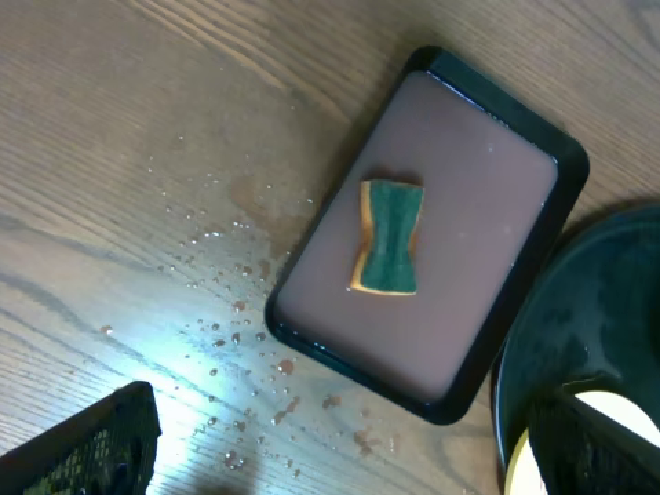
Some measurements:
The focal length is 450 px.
[request] Does a rightward nudge carry the small rectangular brown tray near x=454, y=207 toward the centre or away from the centre of the image?
[reply] away from the centre
[request] Would the part of the small rectangular brown tray near x=454, y=207 survive a crop that discards the right half of the image?
[reply] no
